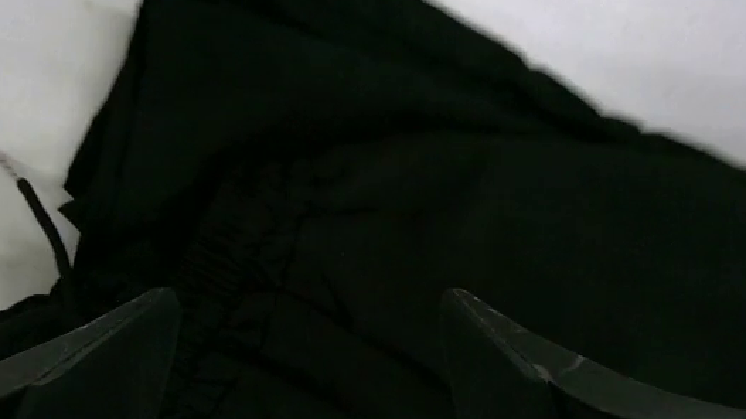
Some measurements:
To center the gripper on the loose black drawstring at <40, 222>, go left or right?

Left

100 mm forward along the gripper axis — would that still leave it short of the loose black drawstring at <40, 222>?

No

